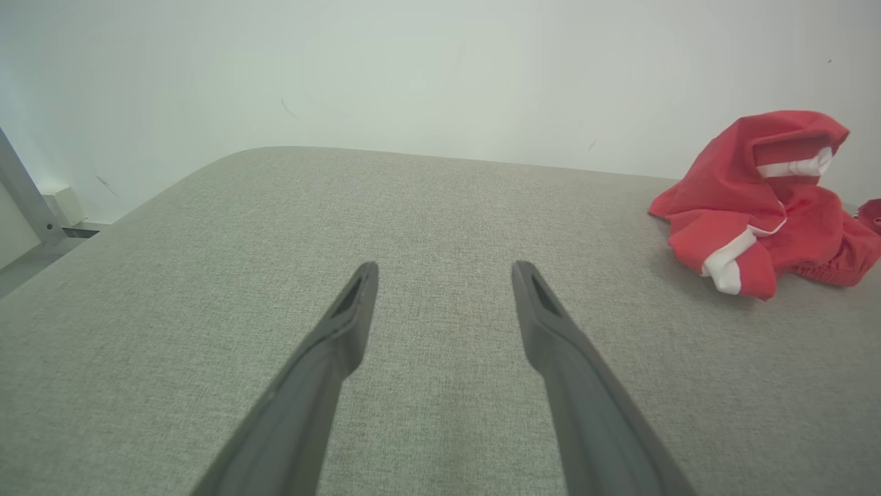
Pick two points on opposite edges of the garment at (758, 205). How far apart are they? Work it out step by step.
Physical span ≈ 13.0 cm
Edge pixels: (733, 122), (780, 274)
Span in the image = √((780 - 733)² + (274 - 122)²) = 159 px
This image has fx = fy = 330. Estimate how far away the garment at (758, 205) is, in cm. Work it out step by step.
Distance from the camera = focal length · physical span / span in the image = 330 · 13.0 / 159 = 27.0 cm
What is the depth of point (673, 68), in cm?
55.9
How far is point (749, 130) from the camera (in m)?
0.261
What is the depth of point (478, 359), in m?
0.208
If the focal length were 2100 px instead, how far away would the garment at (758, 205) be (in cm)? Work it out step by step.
Distance from the camera = focal length · physical span / span in the image = 2100 · 13.0 / 159 = 171.7 cm
